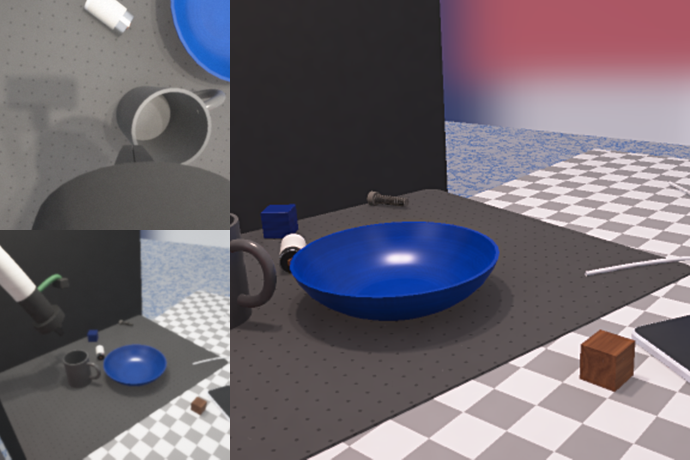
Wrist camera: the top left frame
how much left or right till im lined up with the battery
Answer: left 16 mm
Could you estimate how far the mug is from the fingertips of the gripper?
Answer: around 157 mm
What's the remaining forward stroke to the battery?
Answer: around 149 mm
